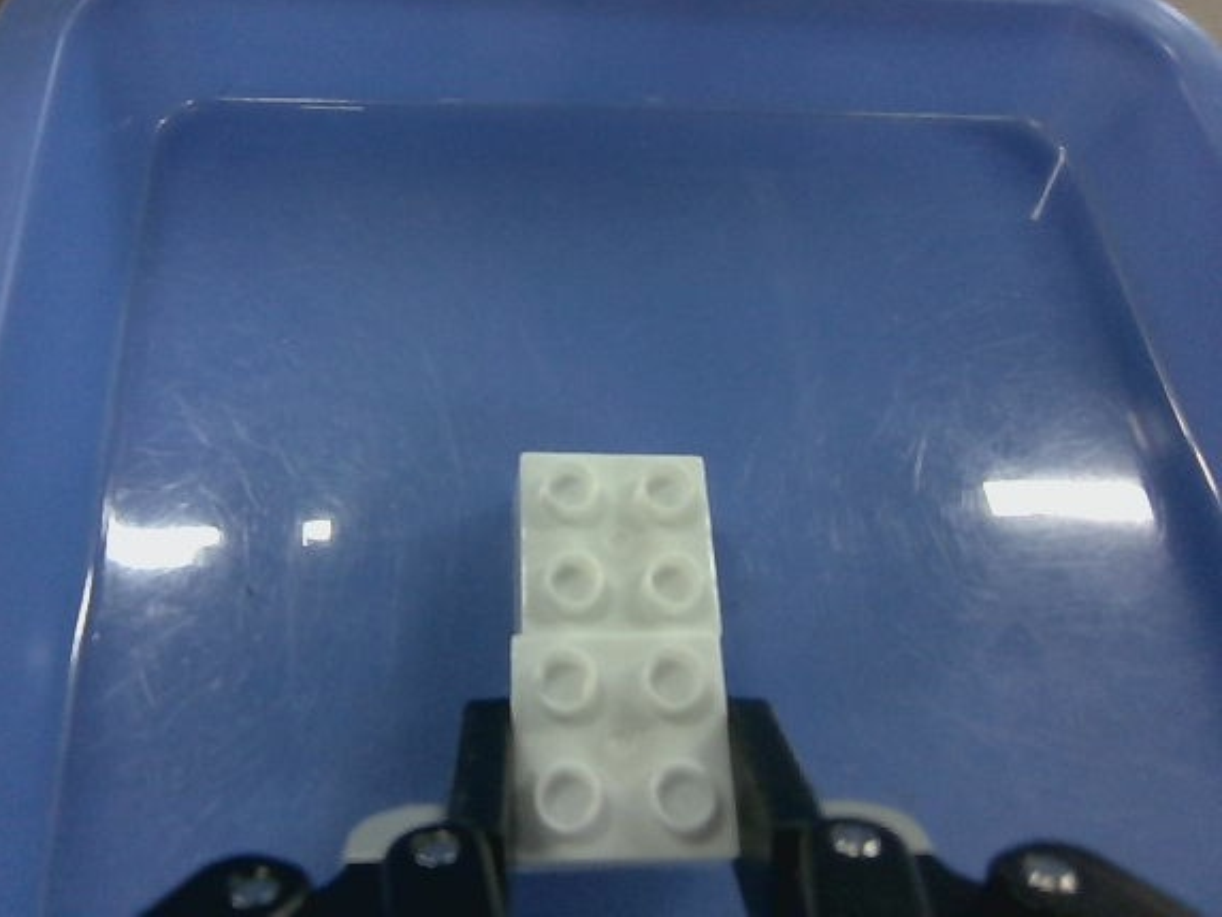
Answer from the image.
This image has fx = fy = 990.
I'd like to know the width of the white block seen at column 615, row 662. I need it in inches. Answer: 1.3 inches.
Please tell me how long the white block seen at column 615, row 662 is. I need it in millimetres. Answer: 63 millimetres.
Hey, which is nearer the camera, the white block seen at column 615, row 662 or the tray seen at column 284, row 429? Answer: The white block.
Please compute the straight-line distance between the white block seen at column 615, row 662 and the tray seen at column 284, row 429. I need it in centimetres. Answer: 8.0 centimetres.
